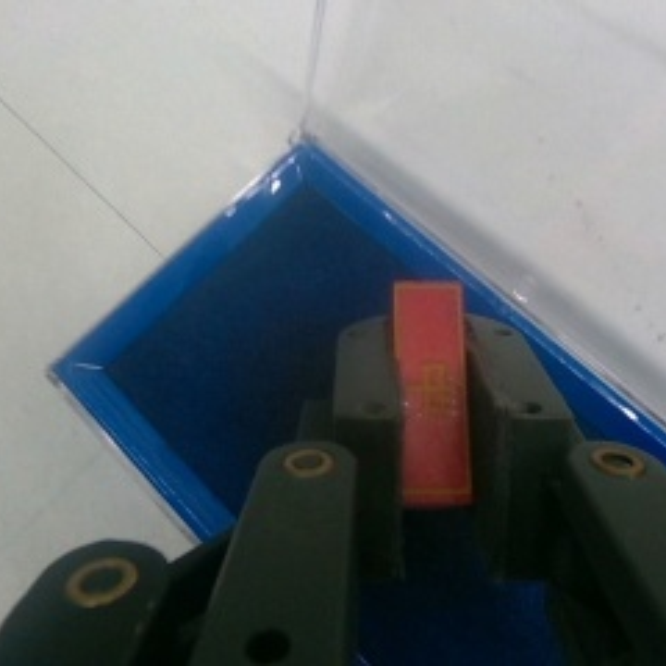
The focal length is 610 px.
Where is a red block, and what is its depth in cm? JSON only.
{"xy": [425, 301], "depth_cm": 9.6}
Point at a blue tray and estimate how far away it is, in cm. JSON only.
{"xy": [192, 373], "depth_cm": 13.7}
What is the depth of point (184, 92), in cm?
18.1
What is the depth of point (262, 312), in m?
0.141
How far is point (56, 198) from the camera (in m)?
0.172
